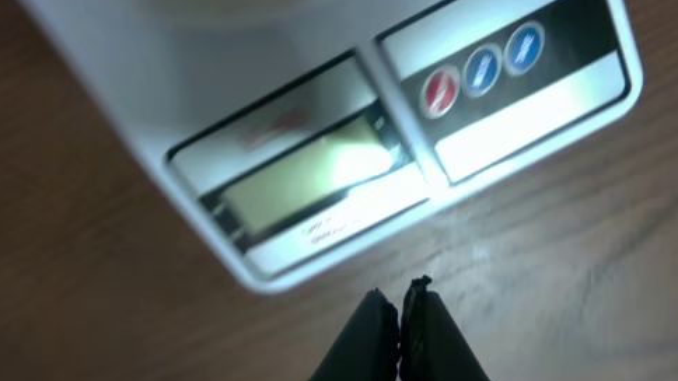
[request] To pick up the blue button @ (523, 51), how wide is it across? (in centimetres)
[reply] 1.1 centimetres
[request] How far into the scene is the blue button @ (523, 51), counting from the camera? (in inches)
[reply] 5.5 inches
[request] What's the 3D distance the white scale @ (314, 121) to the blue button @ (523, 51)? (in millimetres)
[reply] 67 millimetres
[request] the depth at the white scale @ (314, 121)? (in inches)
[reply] 5.4 inches
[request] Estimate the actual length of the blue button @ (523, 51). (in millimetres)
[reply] 17 millimetres
